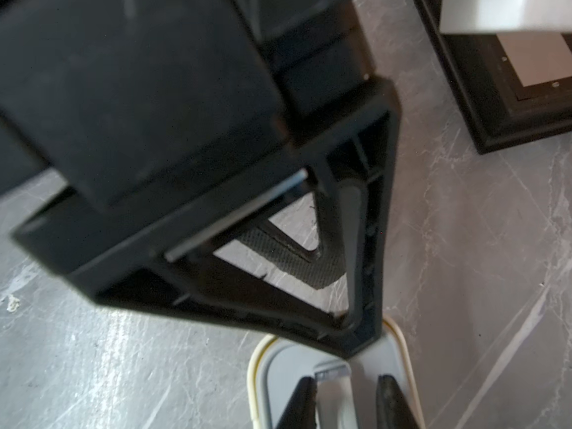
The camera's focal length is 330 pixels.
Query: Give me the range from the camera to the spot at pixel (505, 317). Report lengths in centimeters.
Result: 16.0 cm
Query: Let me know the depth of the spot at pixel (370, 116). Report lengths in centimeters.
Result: 5.9 cm
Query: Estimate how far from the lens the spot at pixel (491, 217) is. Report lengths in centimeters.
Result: 17.6 cm
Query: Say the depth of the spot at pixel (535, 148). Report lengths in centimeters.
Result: 18.4 cm
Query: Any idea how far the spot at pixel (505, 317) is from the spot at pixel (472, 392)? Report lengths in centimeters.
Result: 4.0 cm
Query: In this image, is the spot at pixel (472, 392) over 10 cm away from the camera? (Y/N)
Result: Y
